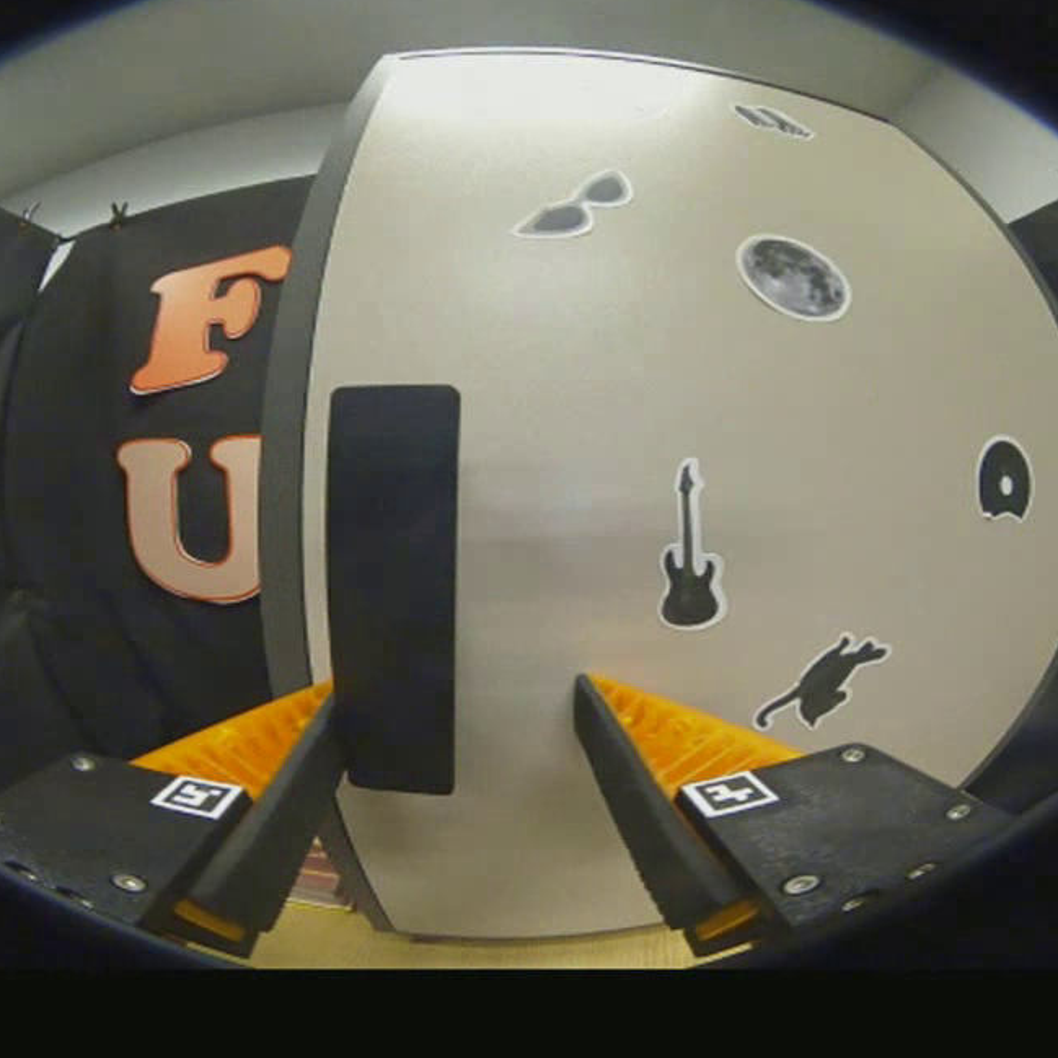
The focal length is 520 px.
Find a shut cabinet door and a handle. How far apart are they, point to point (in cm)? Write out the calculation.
Shut cabinet door: pixel (706, 423), depth ≈ 14.5 cm
Handle: pixel (393, 586), depth ≈ 11.7 cm
Offset across the image ≈ 10.2 cm
Depth offset = 14.5 − 11.7 = 2.8 cm
Total distance = √(offset across the image² + depth offset²) = √(10.2² + 2.8²) = 10.6 cm
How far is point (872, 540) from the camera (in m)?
0.140
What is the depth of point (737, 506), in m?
0.143
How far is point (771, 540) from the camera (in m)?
0.142
